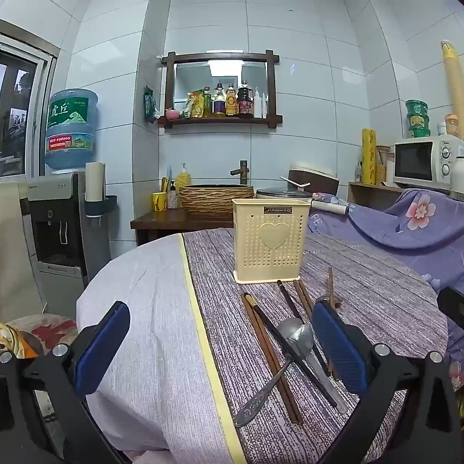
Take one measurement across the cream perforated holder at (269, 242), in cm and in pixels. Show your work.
Actual size ≈ 13.5 cm
Opposite edges: (233, 241), (304, 239)
Size in pixels = √((304 − 233)² + (241 − 239)²) = 71 px
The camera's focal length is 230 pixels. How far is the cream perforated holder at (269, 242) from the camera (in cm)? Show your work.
Depth = focal length × actual size ÷ size in pixels = 230 × 13.5 ÷ 71 = 43.7 cm
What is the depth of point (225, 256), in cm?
57.4
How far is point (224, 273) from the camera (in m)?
0.472
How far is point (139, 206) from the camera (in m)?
1.119
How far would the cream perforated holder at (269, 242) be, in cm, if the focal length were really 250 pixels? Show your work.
Depth = focal length × actual size ÷ size in pixels = 250 × 13.5 ÷ 71 = 47.5 cm
